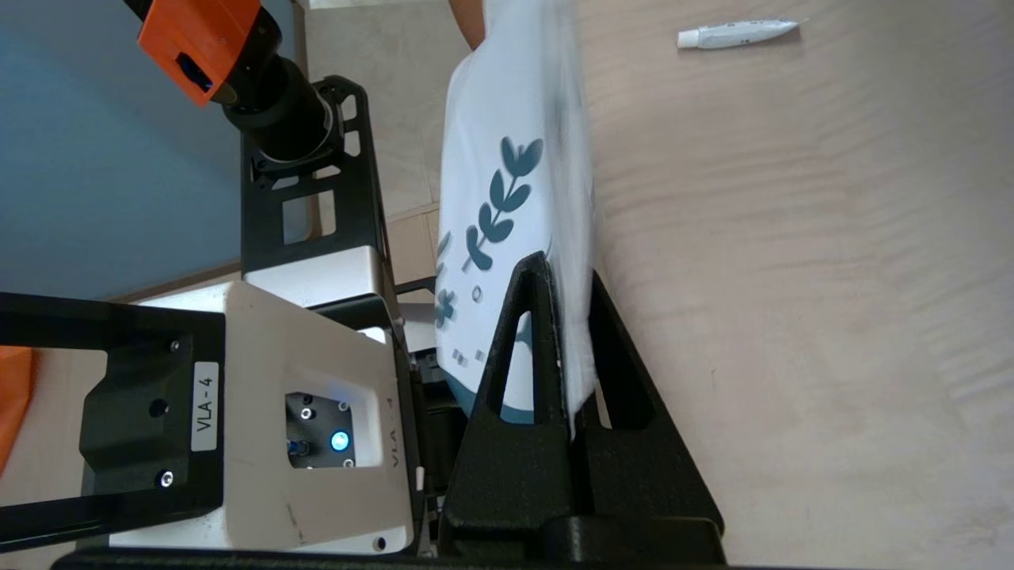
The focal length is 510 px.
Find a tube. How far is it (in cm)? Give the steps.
Location: (730, 34)
Endpoints: (677, 41), (797, 25)
Span in pixels = √((797 − 677)² + (41 − 25)²) = 121 px
Real span ≈ 7.2 cm
Depth = focal length × real span / span in pixels = 510 × 7.2 / 121 = 30.3 cm
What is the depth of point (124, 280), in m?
1.104
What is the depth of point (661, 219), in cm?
30.0
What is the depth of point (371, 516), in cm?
37.4
